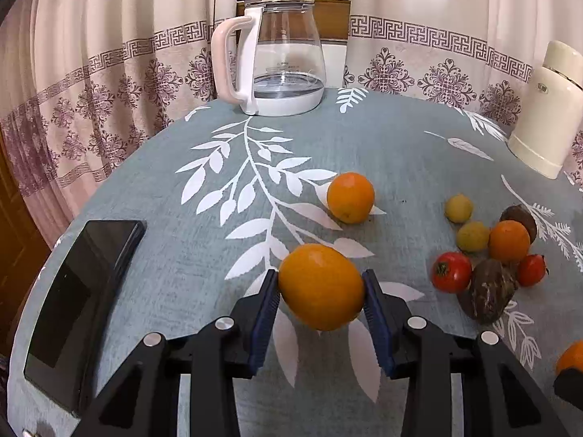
Suppose the red tomato near (452, 267) got nudged directly away from the large orange near (320, 284). Would it move to the right or left in the image?
A. right
B. left
A

If every pixel's y is replaced by the image height minus y, which side of the large orange near (320, 284) does the red tomato near (452, 267) land on, left or right?
A. right
B. left
A

